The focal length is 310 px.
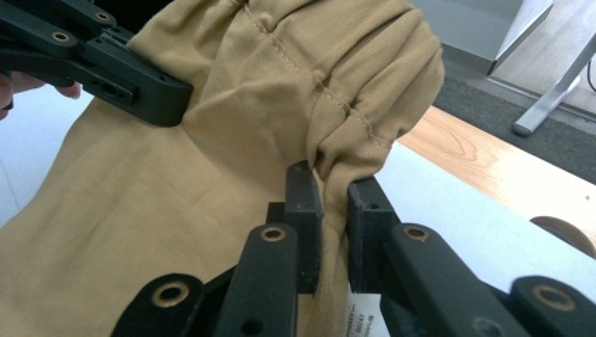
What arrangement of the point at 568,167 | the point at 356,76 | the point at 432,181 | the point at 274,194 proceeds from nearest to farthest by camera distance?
the point at 356,76
the point at 274,194
the point at 432,181
the point at 568,167

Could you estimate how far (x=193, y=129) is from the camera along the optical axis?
115mm

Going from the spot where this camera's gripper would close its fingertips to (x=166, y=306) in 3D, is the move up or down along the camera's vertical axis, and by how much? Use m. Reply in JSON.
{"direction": "down", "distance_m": 0.017}

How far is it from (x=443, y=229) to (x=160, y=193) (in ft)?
0.699

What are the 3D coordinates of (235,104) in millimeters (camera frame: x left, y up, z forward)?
(20, 20, 97)

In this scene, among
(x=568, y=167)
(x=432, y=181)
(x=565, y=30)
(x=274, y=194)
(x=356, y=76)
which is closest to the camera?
(x=356, y=76)

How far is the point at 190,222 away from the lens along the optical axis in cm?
10.7

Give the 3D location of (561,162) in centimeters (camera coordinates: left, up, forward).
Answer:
(-93.2, 2.1, 107.0)

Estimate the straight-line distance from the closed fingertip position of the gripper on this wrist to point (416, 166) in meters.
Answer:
0.197

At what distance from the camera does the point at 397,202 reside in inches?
10.13

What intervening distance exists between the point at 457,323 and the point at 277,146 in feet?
0.227

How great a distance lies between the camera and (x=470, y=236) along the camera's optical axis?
9.27 inches

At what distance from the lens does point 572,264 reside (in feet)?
0.718

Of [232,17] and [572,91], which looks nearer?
[232,17]

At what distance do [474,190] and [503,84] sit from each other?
4.460 ft

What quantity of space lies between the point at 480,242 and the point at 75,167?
0.853 ft

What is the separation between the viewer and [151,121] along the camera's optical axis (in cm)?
11.6

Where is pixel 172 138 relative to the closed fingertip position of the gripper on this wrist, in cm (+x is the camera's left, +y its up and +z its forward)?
(5.8, 1.8, 0.6)

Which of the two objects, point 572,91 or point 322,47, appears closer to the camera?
point 322,47

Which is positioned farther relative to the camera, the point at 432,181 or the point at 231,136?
the point at 432,181

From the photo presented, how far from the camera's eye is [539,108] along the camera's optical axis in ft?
3.912

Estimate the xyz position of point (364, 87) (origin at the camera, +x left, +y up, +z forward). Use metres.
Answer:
(-0.019, 0.023, 0.087)

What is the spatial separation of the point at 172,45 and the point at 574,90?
1701 mm

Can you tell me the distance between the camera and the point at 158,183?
0.371 feet

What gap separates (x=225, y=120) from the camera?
103 millimetres

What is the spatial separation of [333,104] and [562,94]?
156.1 centimetres

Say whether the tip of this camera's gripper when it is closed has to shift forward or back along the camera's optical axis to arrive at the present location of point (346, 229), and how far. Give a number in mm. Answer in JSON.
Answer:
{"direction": "back", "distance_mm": 24}
